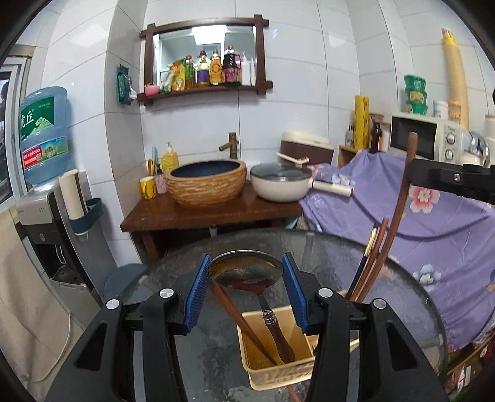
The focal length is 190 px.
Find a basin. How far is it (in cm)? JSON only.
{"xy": [206, 182], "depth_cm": 71.0}
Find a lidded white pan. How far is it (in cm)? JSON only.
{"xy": [278, 182], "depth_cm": 74.1}
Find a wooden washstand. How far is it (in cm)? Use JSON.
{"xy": [210, 213], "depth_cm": 75.0}
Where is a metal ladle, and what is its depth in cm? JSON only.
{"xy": [246, 269], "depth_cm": 11.4}
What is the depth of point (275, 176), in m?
0.761
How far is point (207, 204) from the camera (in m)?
0.770
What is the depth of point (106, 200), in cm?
69.2
